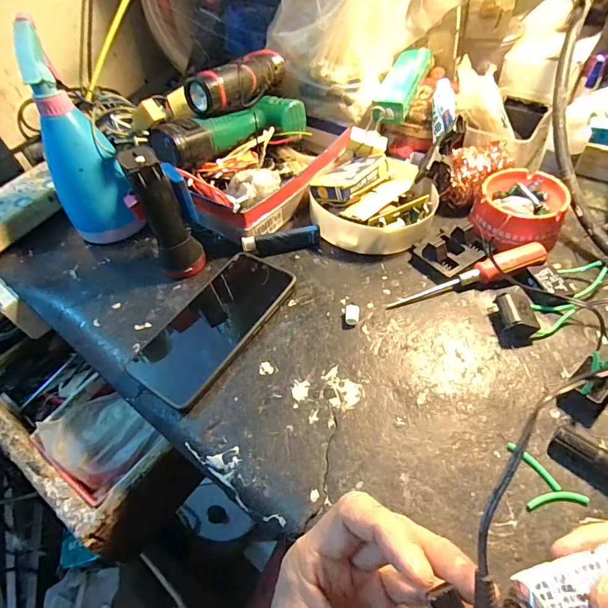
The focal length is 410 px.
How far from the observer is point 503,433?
297 mm

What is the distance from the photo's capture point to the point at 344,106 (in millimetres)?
479

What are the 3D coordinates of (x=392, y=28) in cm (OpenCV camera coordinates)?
(10.3, -32.0, 47.1)

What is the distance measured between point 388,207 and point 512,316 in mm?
167

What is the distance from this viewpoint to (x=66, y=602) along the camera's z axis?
71.0cm

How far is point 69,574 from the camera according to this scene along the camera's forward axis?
2.340 ft

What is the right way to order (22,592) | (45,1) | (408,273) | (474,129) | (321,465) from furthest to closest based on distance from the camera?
(22,592) > (45,1) > (474,129) > (408,273) > (321,465)

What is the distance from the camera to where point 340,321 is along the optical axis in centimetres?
36.8

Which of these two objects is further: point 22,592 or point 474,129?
point 22,592

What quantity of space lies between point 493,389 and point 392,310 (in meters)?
0.105

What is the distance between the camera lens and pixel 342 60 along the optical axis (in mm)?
455

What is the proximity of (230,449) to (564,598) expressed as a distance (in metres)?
0.218

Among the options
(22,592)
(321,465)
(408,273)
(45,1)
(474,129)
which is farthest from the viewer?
(22,592)

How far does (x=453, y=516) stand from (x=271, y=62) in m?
0.475

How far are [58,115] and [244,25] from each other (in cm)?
32.1

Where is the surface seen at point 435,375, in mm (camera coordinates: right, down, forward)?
(106, 58, 328)

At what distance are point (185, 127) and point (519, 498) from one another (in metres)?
0.420

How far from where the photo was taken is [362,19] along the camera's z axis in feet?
1.429

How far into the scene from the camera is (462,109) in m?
0.446

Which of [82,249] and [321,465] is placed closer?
[321,465]

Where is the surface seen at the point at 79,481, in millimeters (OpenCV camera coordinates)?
(-209, 165, 379)

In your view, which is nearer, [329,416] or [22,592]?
[329,416]

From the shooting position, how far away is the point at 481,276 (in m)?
0.375
